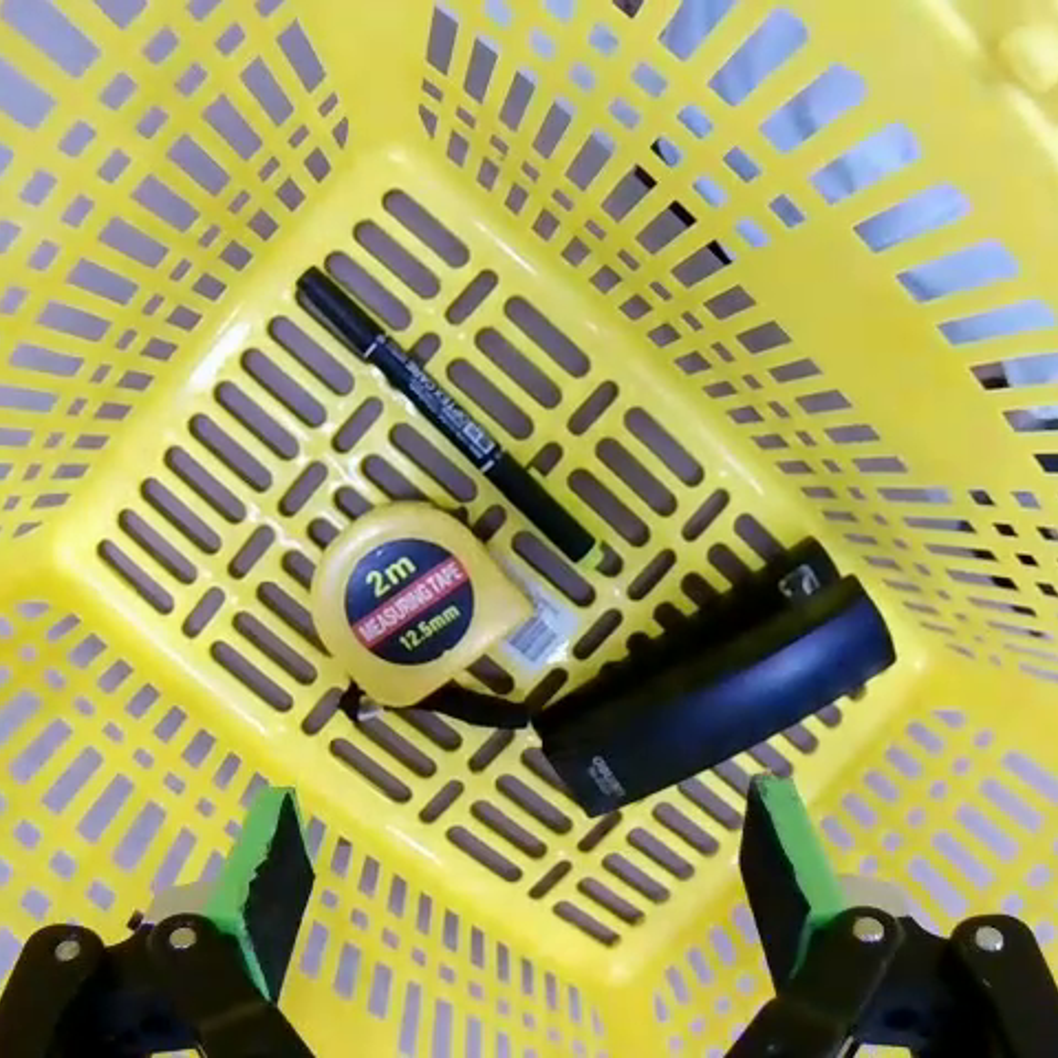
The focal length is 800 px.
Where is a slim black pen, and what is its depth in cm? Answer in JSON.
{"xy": [437, 402], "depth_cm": 24.5}
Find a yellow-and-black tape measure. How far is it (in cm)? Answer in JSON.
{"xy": [415, 609], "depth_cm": 24.2}
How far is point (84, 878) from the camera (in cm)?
16.4
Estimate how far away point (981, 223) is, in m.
0.104
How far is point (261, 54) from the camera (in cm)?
14.8
